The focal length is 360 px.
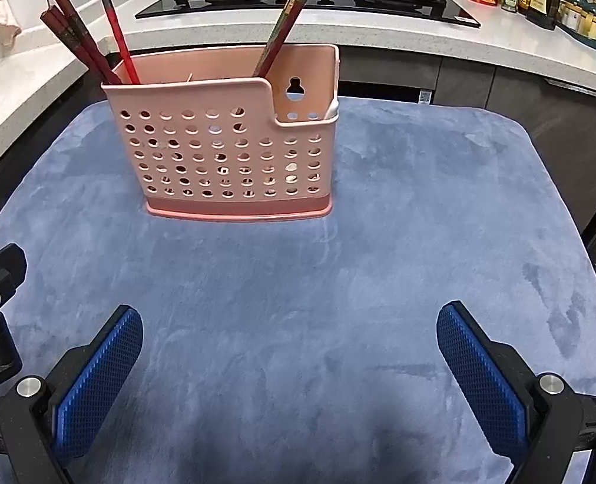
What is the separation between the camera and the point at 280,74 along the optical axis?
0.942 ft

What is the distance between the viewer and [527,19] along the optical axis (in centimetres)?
73.1

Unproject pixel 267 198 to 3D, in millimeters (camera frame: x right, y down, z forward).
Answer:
(-27, -39, 325)

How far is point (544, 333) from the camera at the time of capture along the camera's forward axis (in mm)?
259

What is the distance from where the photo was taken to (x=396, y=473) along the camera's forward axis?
0.204 metres

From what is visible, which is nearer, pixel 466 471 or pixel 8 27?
pixel 466 471

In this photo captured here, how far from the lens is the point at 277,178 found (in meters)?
0.306

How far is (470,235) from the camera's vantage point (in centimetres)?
32.8

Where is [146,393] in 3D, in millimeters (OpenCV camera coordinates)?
(-111, 115, 239)

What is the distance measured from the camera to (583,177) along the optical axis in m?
0.750

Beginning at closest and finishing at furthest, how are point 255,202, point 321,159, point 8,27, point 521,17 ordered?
point 321,159 < point 255,202 < point 8,27 < point 521,17

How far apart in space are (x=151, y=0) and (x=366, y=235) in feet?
2.970

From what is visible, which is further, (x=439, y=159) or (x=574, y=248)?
(x=439, y=159)

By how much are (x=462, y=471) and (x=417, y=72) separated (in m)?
0.655

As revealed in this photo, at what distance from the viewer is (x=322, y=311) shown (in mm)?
285

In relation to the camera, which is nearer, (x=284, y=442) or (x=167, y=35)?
(x=284, y=442)

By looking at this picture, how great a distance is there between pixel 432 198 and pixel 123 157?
36.6 centimetres

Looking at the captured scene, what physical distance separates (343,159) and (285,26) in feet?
0.620

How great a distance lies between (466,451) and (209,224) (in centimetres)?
29.5

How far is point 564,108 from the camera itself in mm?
615

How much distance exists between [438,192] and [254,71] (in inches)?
8.77

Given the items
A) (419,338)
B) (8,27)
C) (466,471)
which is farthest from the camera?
(8,27)

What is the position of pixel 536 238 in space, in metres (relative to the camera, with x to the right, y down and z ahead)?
(0.249, 0.002, 0.323)
